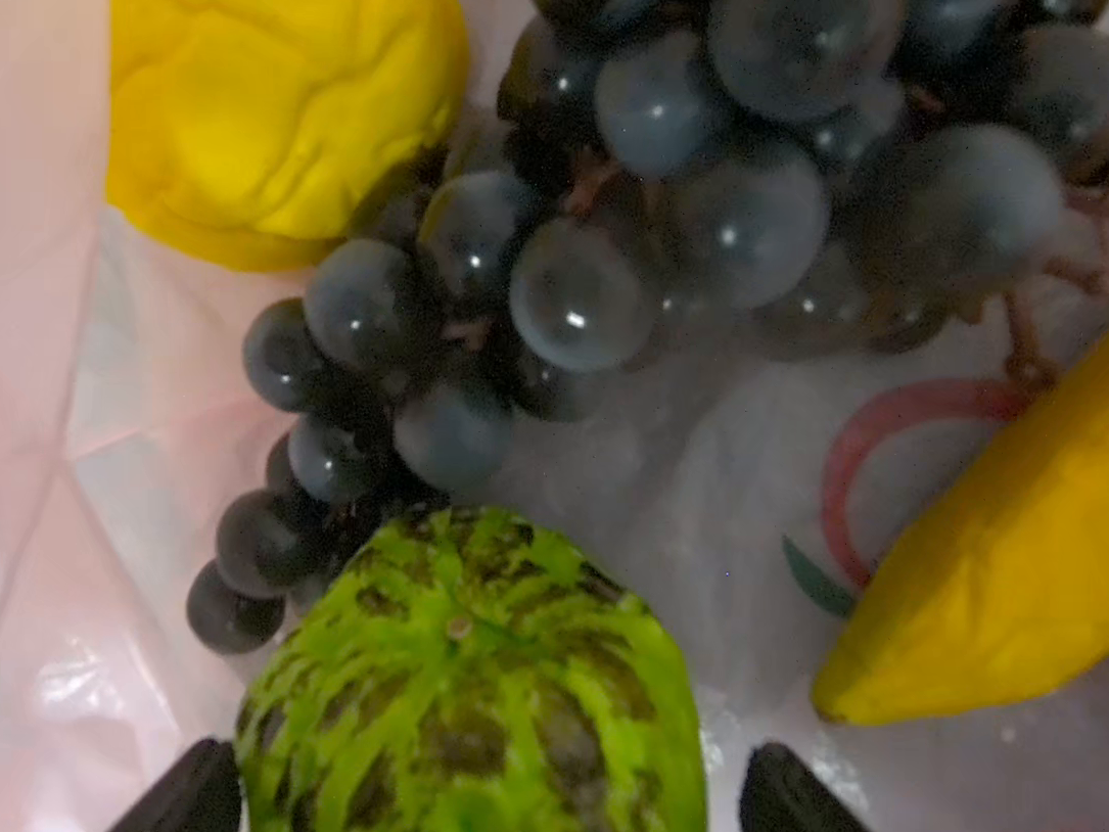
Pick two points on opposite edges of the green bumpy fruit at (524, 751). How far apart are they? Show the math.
Real size ≈ 5.7 cm
Edges: (237, 751), (699, 751)
Size in pixels = 699 − 237 = 462 px
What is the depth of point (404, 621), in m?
0.091
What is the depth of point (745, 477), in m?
0.129
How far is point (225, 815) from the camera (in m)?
0.089
